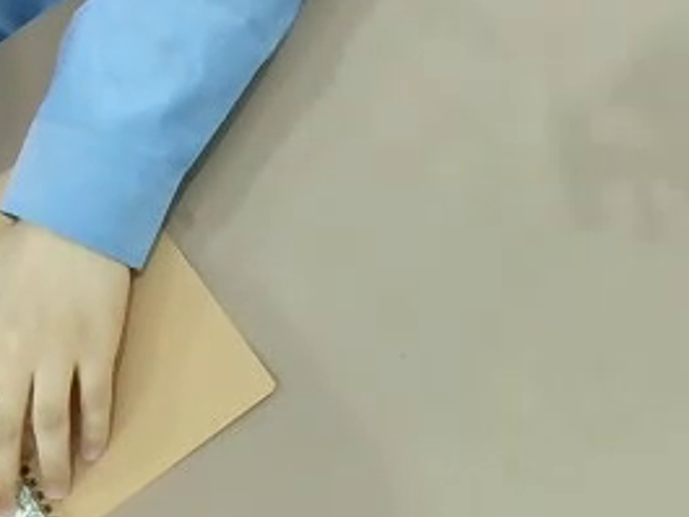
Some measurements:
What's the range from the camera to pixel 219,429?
0.47 metres.
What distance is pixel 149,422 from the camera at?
0.47 metres.
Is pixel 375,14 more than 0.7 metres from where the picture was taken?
No.
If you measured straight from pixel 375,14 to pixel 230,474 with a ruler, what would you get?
0.27 metres.
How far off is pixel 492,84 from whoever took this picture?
0.51 metres.
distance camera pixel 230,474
0.46 metres.
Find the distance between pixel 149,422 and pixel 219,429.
0.04 metres.
